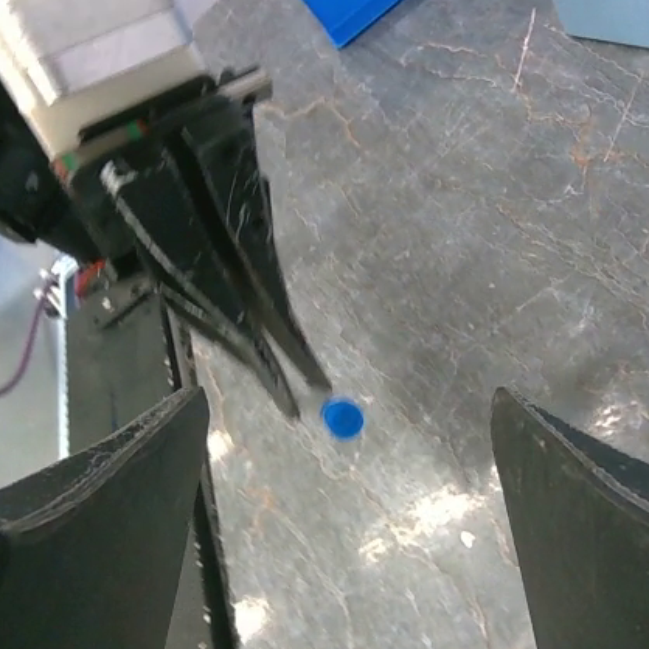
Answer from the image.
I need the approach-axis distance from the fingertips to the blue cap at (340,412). That'd be 10.9 cm.
